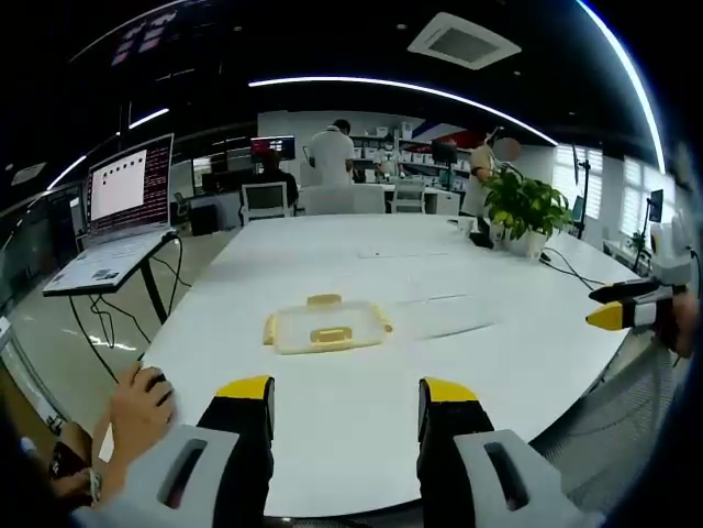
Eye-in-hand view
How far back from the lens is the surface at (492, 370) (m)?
0.270
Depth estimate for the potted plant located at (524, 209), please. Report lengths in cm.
62.0
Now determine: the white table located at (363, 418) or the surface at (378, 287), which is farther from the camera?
surface at (378, 287)
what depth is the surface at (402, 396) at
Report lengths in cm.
25.0
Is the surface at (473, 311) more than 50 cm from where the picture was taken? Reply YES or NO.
NO
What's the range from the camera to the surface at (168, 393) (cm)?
21.6
